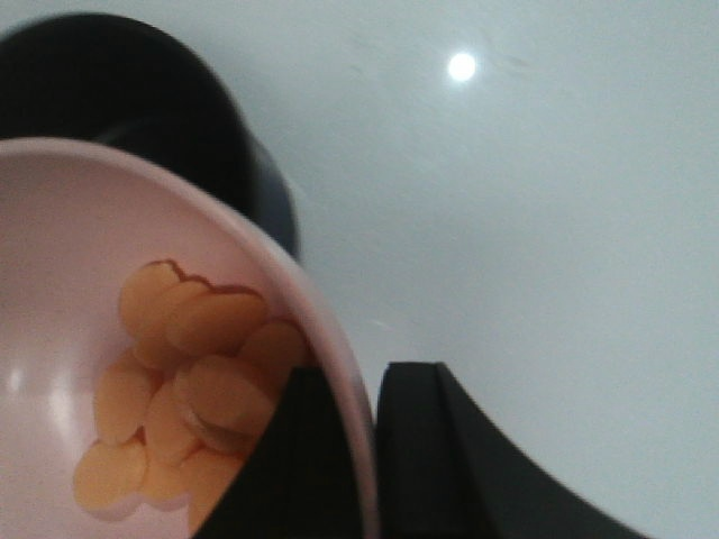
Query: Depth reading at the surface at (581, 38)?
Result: ~30.6 centimetres
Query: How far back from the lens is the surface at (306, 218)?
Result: ~31.2 centimetres
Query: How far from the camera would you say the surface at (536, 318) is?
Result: ~27.8 centimetres
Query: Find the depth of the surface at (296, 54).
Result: ~33.0 centimetres
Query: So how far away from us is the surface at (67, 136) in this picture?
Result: ~32.2 centimetres
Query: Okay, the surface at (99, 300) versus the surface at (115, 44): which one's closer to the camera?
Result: The surface at (99, 300)
